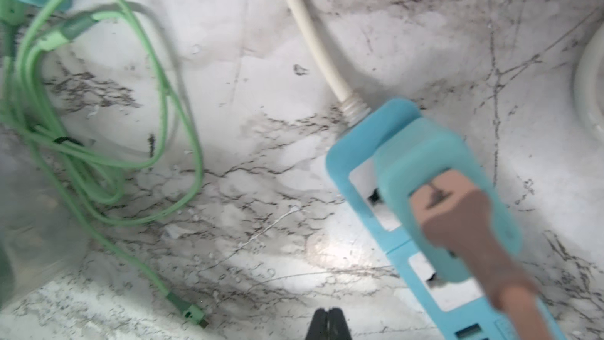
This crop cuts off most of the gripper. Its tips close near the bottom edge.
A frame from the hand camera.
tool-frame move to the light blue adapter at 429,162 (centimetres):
right 2.5, up 6.1 and back 0.1
